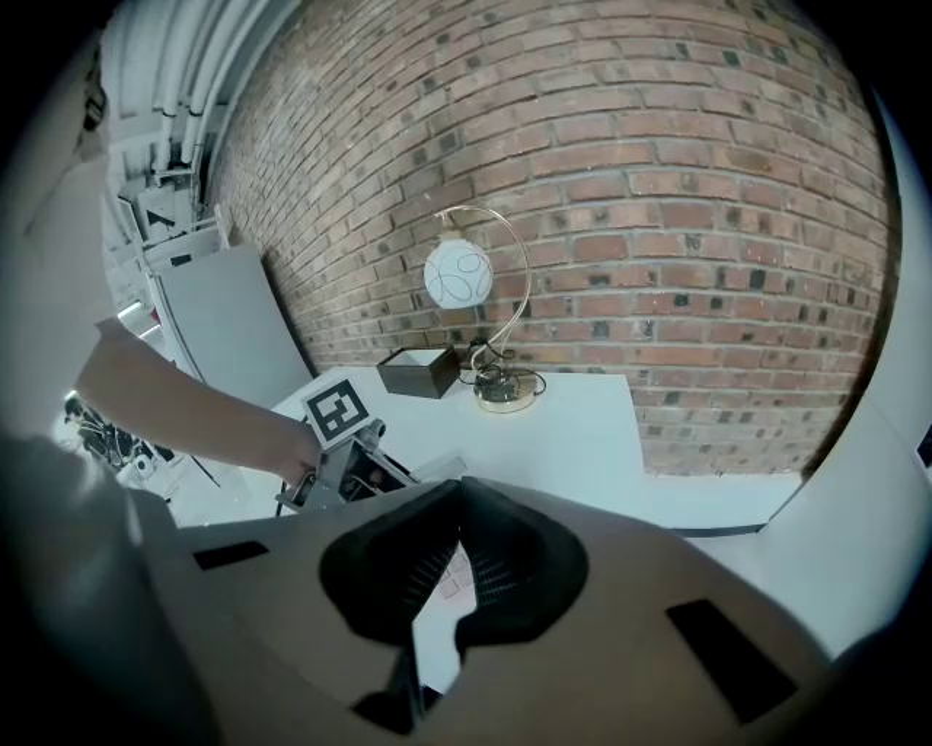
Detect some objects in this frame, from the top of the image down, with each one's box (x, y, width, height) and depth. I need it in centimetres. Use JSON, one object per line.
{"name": "table lamp", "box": [424, 205, 122, 209], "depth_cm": 35.4}
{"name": "dark brown box", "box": [377, 347, 83, 52], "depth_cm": 54.9}

